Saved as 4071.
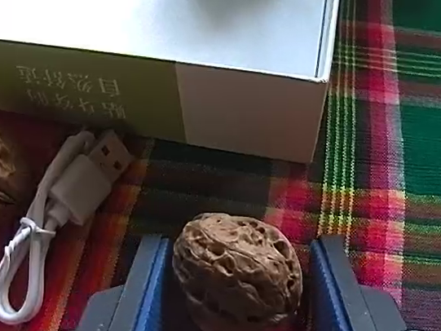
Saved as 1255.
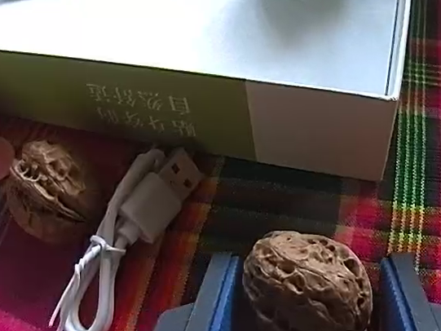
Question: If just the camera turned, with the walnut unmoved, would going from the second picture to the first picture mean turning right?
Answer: Yes

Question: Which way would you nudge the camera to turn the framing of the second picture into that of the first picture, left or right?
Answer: Right

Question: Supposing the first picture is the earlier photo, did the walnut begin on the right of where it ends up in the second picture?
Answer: No

